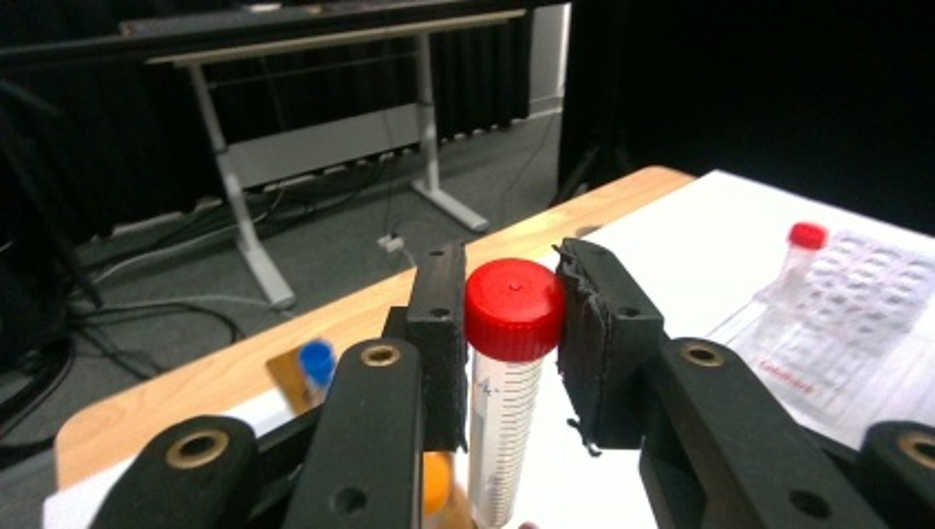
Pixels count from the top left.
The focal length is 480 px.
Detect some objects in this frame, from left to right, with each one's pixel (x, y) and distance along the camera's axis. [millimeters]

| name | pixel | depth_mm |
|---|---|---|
| white metal table frame | [276, 289] | 1487 |
| blue cap | [316, 358] | 233 |
| small red-capped vial | [514, 309] | 103 |
| small red-capped vial | [805, 241] | 309 |

